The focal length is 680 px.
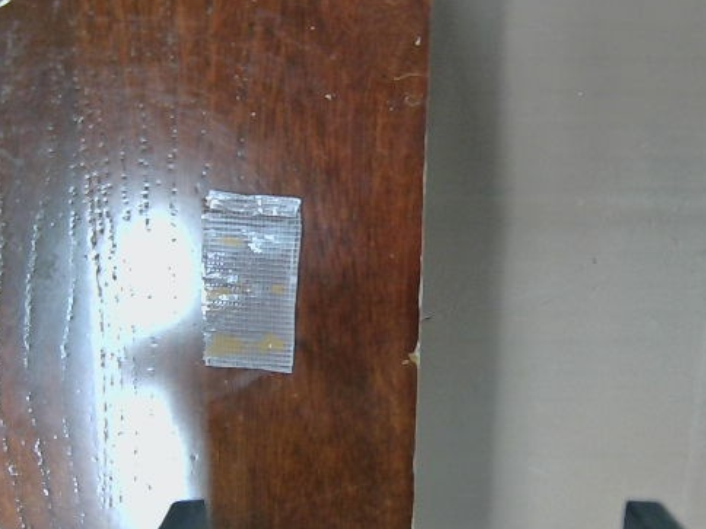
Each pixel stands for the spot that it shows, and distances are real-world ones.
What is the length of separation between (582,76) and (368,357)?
10.60 inches

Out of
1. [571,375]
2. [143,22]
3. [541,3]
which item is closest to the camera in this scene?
[143,22]

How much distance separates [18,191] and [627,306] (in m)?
0.36

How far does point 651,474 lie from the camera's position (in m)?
0.46

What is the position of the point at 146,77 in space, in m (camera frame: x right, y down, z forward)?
(-0.066, -0.059, 0.218)

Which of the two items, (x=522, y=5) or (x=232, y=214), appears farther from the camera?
(x=522, y=5)

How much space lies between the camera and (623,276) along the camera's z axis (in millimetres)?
434

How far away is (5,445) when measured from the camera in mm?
235

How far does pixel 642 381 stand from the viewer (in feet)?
1.46

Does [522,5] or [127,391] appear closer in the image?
[127,391]

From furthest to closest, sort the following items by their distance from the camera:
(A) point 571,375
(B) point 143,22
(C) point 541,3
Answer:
(A) point 571,375 > (C) point 541,3 > (B) point 143,22

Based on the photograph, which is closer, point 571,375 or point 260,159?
point 260,159

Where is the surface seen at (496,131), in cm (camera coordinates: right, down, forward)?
(8.8, -8.1, 42.0)

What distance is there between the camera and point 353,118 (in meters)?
0.22

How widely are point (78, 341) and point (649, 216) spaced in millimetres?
348

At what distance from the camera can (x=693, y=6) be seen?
41.1 centimetres

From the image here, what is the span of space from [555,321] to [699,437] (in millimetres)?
134

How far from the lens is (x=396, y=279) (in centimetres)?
22.8

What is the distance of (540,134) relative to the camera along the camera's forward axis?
420mm

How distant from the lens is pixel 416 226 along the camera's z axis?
0.23m

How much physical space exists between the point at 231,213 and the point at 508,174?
0.803 ft

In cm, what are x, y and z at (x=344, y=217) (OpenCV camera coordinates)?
(-0.3, -1.5, 22.5)

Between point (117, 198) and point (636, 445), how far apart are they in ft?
1.25
